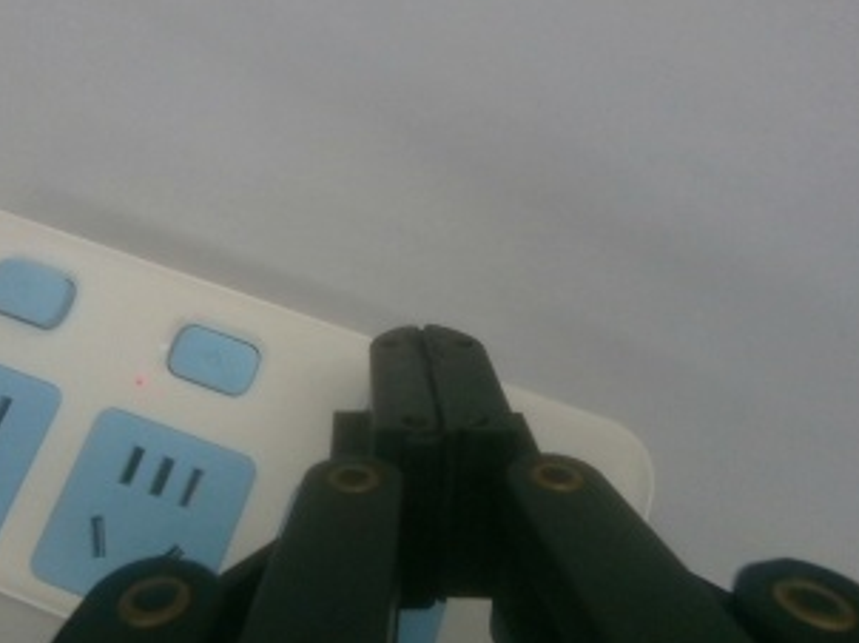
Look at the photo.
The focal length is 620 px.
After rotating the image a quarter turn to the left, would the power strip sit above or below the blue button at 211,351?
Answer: below
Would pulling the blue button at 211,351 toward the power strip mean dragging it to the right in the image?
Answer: no
